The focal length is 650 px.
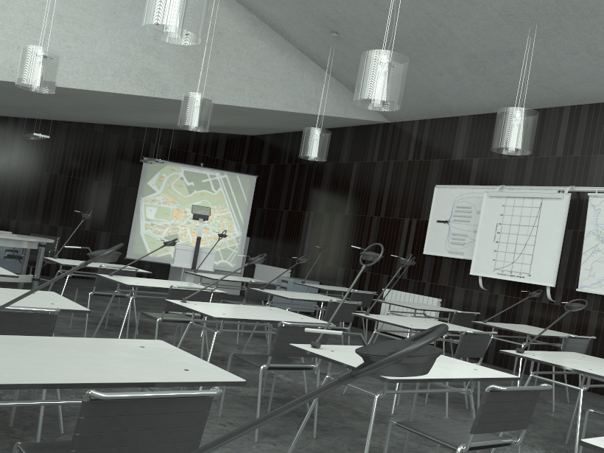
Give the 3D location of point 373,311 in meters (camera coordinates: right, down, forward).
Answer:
(1.09, 1.29, 9.86)

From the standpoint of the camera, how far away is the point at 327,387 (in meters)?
0.90

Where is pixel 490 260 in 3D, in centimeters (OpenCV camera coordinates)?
(234, 42, 805)

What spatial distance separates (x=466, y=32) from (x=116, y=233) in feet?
24.0

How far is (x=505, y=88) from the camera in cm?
804

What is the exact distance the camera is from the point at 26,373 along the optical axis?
1860mm

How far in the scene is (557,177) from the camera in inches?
306

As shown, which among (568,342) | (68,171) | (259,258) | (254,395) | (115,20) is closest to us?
(259,258)

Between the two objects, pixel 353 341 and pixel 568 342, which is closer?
pixel 568 342

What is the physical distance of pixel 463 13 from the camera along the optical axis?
698cm

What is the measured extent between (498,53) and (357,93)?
3298 millimetres

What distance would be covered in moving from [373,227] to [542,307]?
10.5ft

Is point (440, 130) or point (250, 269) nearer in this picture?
point (440, 130)

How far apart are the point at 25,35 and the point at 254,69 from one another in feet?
9.44

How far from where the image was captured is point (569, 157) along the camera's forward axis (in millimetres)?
7706

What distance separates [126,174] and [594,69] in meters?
8.07

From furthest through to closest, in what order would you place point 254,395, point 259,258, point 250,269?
point 250,269
point 254,395
point 259,258

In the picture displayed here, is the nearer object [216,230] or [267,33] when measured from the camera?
[267,33]

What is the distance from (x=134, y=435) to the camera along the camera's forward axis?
1748mm

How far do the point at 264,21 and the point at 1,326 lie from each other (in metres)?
6.83

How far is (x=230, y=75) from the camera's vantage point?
8574mm

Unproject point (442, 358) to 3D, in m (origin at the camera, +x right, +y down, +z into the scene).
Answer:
(0.73, 0.69, 3.38)

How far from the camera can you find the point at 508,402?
2643mm
